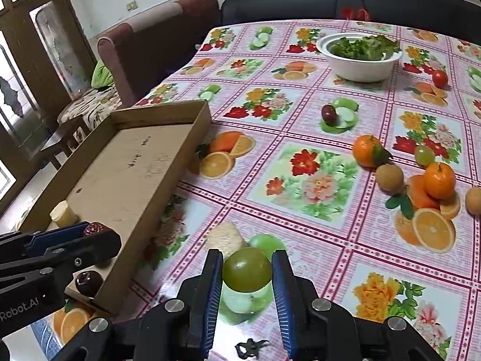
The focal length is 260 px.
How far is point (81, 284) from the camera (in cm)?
18.6
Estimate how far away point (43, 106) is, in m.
2.233
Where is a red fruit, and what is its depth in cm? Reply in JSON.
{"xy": [439, 77], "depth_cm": 30.7}
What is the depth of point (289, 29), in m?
0.503
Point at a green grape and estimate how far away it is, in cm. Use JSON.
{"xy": [246, 269], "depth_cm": 11.0}
